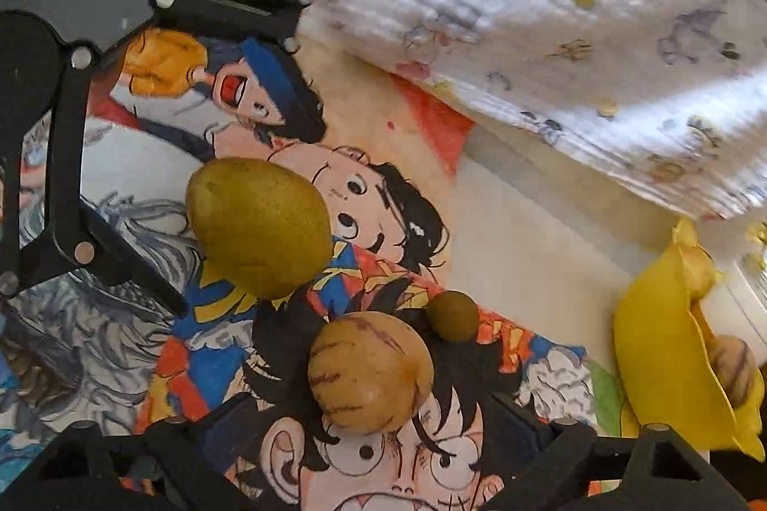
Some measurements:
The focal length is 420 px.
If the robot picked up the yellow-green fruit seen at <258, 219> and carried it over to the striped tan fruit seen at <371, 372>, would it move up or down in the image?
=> down
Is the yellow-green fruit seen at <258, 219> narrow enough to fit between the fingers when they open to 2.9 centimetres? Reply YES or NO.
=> NO
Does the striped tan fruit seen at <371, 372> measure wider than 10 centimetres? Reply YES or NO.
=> NO
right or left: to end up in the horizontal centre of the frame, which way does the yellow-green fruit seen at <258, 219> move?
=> right
